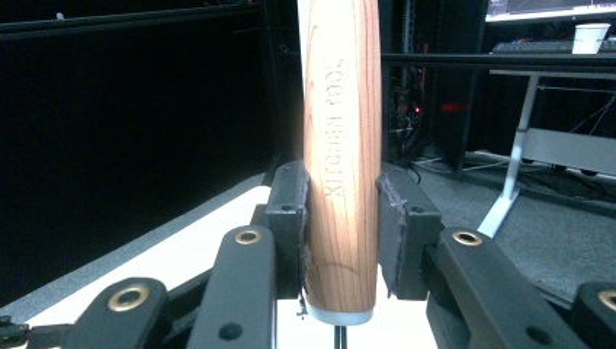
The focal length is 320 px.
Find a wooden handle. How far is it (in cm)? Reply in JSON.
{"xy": [343, 50], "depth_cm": 8.6}
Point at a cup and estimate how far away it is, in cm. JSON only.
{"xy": [589, 32], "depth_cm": 95.6}
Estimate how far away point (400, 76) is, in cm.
191.9
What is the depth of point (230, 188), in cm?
155.0
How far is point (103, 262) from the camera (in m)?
1.24
